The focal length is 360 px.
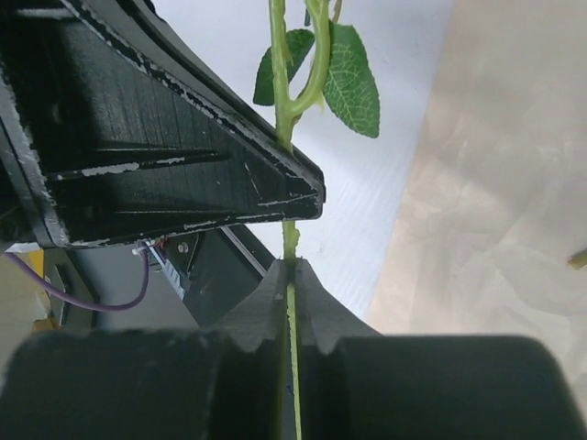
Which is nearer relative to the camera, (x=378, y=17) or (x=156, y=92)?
(x=156, y=92)

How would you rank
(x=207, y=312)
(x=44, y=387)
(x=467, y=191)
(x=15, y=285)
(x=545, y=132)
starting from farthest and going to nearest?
(x=15, y=285)
(x=207, y=312)
(x=467, y=191)
(x=545, y=132)
(x=44, y=387)

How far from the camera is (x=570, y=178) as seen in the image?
18.4cm

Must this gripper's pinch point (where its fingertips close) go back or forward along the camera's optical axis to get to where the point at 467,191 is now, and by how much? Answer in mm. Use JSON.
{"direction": "forward", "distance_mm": 70}

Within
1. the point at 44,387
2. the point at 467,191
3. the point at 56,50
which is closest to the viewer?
the point at 44,387

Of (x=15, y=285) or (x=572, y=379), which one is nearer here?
(x=572, y=379)

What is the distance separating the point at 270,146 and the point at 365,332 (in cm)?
5.9

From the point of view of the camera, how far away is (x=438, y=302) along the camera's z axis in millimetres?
241

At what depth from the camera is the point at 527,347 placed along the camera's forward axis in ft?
0.107

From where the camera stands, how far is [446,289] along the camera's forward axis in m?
0.236

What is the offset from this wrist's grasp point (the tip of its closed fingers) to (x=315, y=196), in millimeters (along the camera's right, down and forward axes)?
(8, -27, -34)

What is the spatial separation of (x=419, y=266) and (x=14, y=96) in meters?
0.231

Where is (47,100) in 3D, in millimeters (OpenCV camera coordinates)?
(-65, -33, 93)

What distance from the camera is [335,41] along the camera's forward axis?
0.333 feet

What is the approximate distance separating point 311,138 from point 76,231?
0.219m

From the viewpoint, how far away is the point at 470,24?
0.205m

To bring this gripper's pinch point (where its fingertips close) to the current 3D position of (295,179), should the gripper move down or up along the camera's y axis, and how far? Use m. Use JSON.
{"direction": "up", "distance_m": 0.032}

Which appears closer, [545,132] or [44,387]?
[44,387]

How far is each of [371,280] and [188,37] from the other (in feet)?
1.076

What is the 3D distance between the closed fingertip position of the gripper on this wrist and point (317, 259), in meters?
0.162

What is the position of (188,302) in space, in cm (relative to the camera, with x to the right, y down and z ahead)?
(-13.6, 10.0, 45.9)

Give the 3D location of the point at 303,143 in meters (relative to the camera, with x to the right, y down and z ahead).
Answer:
(0.007, -0.069, 0.303)

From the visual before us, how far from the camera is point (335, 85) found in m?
0.103

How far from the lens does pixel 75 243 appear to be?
0.347ft

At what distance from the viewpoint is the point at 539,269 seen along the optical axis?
0.199 metres

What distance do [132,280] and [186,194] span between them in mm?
527

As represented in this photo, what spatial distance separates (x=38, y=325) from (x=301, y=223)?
278.0 cm
